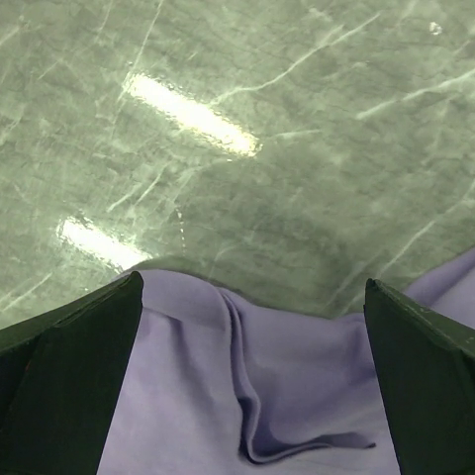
Centering the tool tip on the lavender cloth at pixel (x=222, y=371) calls for a sideways translation of 2 centimeters to the left.
The depth at the lavender cloth at pixel (x=222, y=371) is 22 centimeters.
